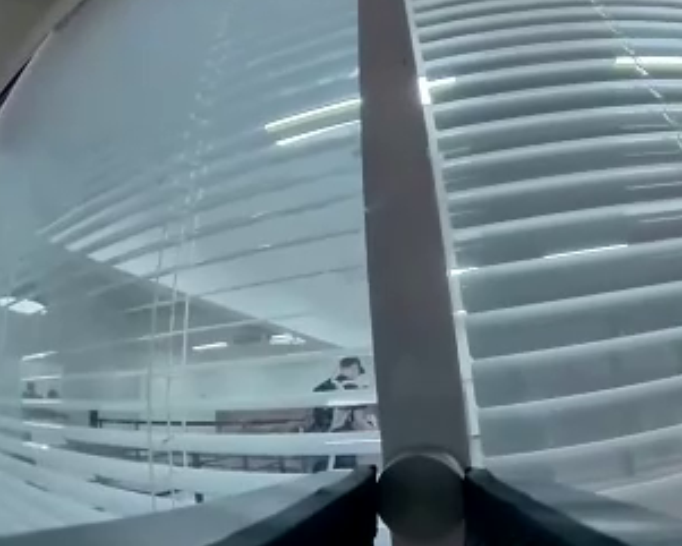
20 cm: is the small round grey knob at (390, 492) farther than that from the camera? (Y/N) N.
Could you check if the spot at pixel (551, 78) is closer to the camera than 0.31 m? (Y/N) Y.
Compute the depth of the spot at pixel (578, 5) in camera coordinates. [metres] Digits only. 0.17
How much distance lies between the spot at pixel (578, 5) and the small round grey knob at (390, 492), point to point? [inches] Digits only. 12
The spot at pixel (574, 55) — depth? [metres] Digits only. 0.16
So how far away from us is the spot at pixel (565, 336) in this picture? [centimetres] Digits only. 12
